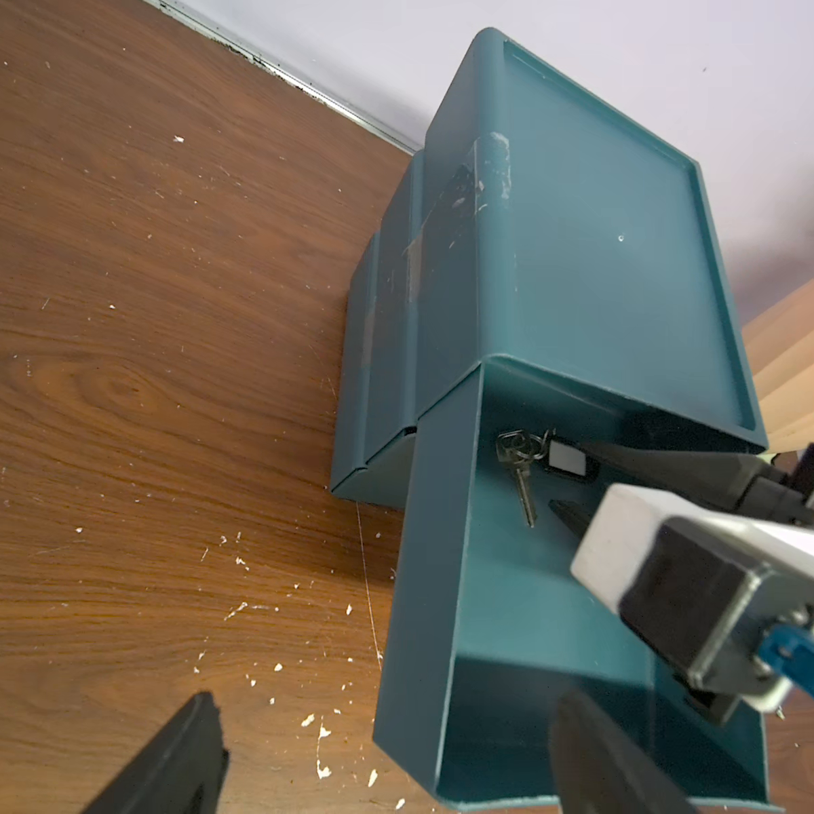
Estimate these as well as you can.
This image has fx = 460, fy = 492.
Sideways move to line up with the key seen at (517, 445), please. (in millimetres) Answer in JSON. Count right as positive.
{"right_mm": 76}
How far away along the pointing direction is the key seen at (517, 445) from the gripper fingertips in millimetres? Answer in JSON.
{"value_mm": 170}
